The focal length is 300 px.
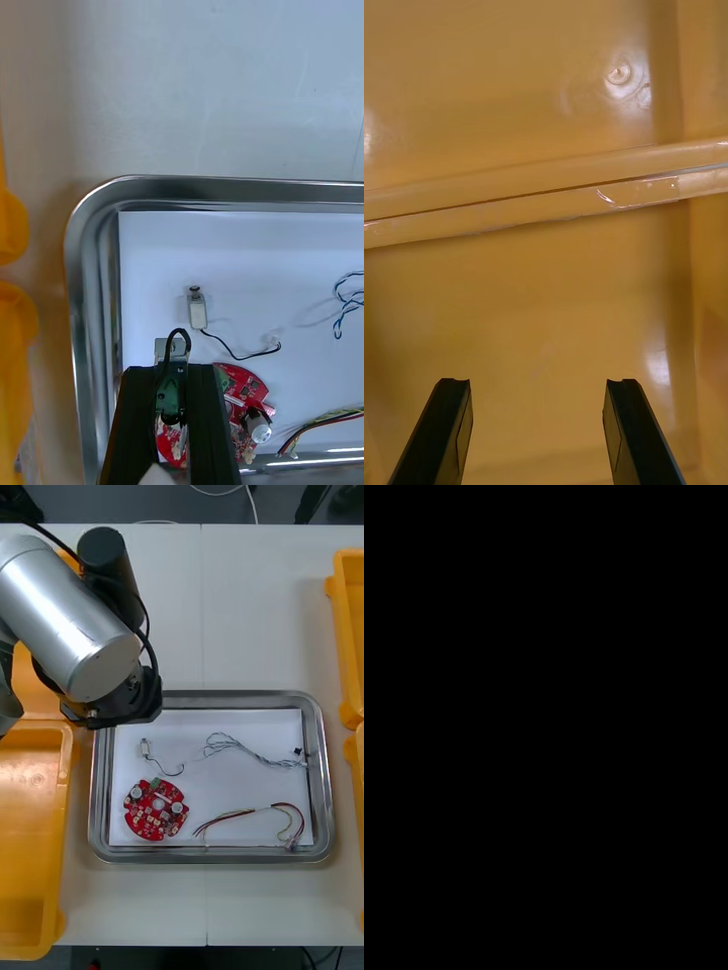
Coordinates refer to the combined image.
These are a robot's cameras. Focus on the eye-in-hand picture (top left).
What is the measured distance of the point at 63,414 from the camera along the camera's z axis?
21.8cm

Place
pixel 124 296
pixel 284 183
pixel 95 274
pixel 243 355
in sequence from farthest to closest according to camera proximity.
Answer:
pixel 243 355 > pixel 124 296 > pixel 95 274 > pixel 284 183

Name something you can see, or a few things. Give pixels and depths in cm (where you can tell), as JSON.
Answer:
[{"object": "circuit board", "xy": [238, 386], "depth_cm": 21.8}, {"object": "black cable", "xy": [238, 359]}]

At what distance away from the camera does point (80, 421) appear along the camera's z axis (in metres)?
0.184

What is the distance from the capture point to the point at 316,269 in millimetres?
198

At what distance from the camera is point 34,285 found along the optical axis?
0.186 metres

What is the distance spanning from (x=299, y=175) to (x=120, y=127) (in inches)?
4.26

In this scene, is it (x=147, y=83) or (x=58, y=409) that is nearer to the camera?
(x=147, y=83)

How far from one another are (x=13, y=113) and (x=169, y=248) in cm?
11.3

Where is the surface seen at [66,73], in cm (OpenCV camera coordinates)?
(-5.6, -8.4, 15.3)

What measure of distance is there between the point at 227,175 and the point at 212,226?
3.2cm

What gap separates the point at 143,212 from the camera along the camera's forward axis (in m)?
0.175

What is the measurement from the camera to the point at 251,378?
0.219 m

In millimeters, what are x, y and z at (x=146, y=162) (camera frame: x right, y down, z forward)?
(-16, -42, 169)

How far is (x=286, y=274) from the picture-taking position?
0.197m

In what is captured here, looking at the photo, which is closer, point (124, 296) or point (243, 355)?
point (124, 296)

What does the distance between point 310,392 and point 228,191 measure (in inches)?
7.29

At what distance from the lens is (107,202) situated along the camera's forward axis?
14.5 cm
